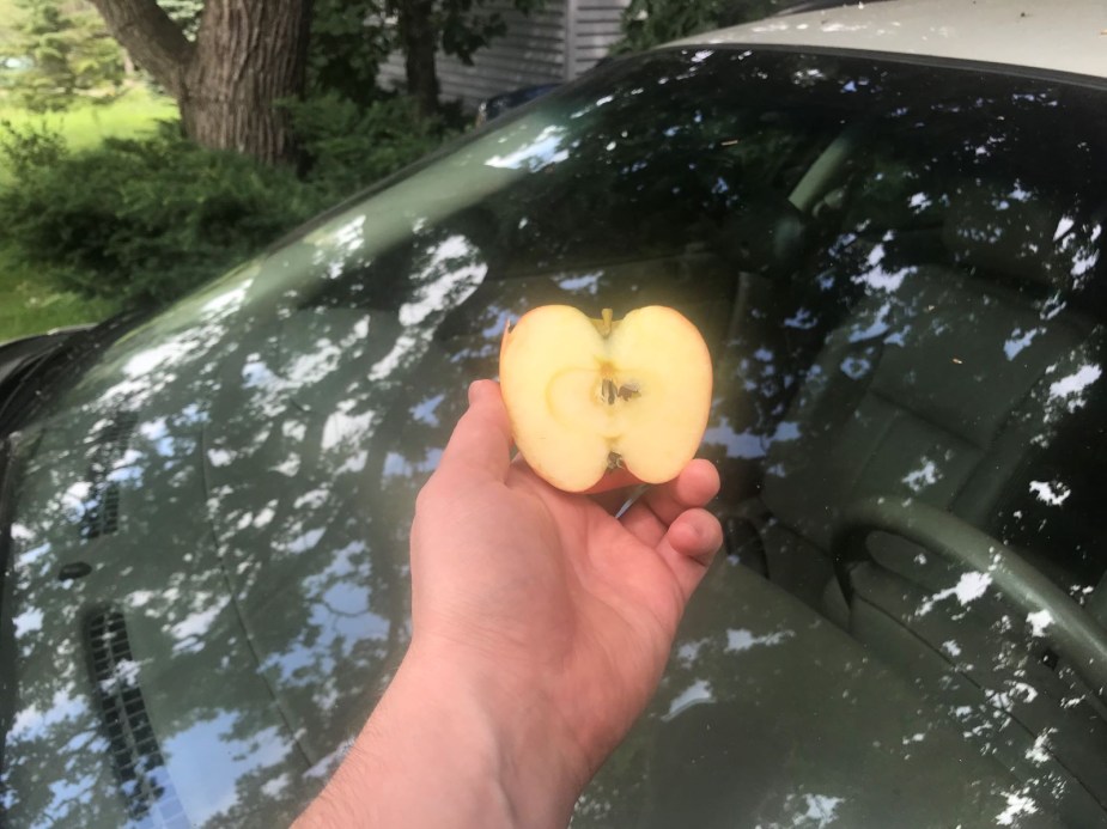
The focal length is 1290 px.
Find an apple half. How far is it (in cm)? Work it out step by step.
Location: (606, 394)
Edge pixels: (500, 384), (709, 406)
Size in the image = √((709 − 500)² + (406 − 384)²) = 210 px
Physical size ≈ 7.4 cm
Depth = focal length × physical size / size in the image = 1290 × 7.4 / 210 = 45.5 cm
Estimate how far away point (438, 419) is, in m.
0.579
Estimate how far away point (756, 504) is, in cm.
54.2
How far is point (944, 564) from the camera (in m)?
0.472
